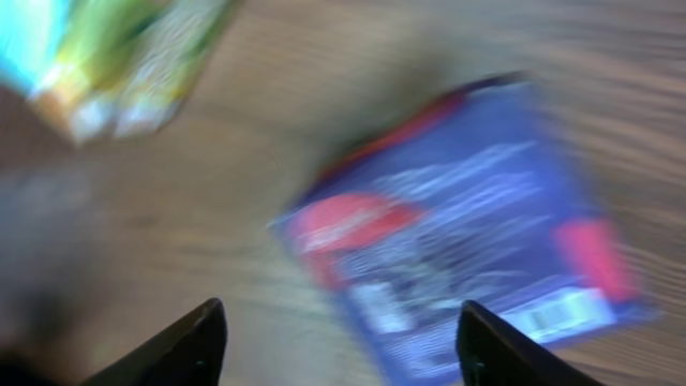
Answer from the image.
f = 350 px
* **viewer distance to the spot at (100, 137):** 0.238 m
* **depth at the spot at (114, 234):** 0.260 m
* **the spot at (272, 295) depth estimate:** 0.245 m
